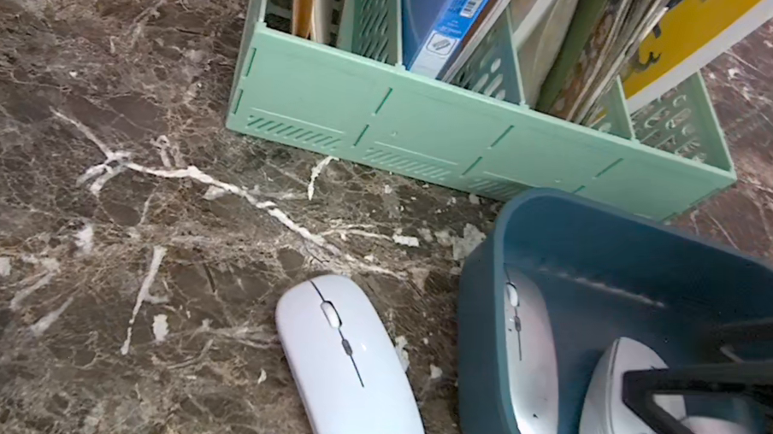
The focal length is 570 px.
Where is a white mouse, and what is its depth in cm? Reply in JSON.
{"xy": [334, 338], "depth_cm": 30.0}
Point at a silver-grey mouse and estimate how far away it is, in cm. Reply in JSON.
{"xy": [534, 371], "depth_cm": 32.4}
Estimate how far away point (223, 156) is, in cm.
35.8
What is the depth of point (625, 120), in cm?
36.8
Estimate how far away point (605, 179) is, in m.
0.386
